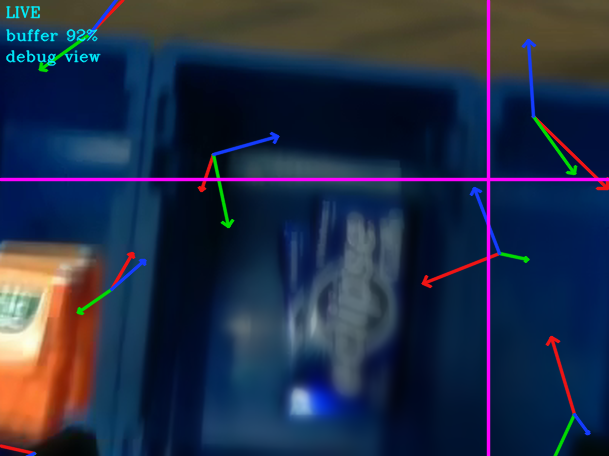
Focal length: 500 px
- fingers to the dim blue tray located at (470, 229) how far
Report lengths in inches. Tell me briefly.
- Looks like 3.0 in.
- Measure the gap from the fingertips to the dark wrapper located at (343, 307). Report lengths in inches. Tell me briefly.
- approx 3.1 in
